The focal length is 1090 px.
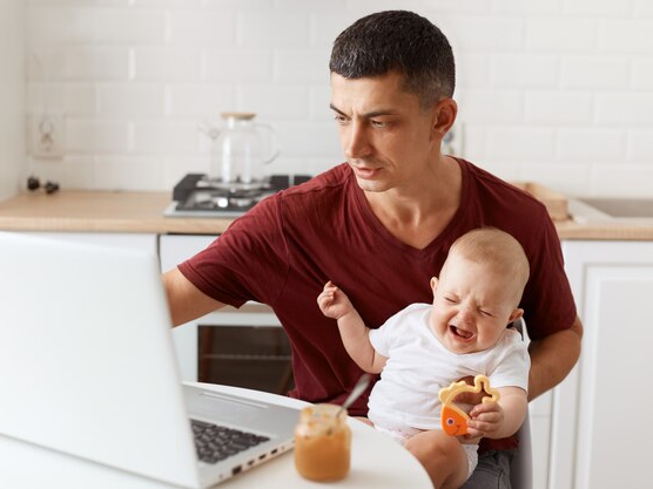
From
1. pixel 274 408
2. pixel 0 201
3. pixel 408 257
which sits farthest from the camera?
pixel 0 201

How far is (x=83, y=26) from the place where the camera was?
11.0 feet

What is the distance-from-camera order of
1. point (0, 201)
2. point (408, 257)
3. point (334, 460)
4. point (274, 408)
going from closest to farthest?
1. point (334, 460)
2. point (274, 408)
3. point (408, 257)
4. point (0, 201)

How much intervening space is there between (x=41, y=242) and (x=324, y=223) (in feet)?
2.77

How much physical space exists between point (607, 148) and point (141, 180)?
1.49 m

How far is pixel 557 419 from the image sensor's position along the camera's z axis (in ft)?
9.67

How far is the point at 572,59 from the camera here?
11.2ft

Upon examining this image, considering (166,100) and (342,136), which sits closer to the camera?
(342,136)

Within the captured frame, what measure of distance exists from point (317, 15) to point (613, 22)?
0.92 m

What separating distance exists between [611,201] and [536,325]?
5.16 ft

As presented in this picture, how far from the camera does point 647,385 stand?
2926mm

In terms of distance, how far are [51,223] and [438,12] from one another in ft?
4.43

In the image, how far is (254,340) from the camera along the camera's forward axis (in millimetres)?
3153

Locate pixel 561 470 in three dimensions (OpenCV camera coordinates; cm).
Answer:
(64, 62, 296)

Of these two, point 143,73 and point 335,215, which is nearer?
point 335,215

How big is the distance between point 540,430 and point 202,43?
5.08 feet

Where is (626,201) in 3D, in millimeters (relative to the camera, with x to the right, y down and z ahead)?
(955, -138, 3469)

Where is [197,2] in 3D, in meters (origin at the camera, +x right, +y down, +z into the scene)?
(-0.40, -0.75, 3.35)

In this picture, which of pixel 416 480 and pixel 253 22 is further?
pixel 253 22

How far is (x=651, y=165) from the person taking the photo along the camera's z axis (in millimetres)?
3476

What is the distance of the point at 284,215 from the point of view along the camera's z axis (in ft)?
6.57

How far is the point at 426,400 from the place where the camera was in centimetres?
179

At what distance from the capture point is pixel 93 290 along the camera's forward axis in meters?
1.23
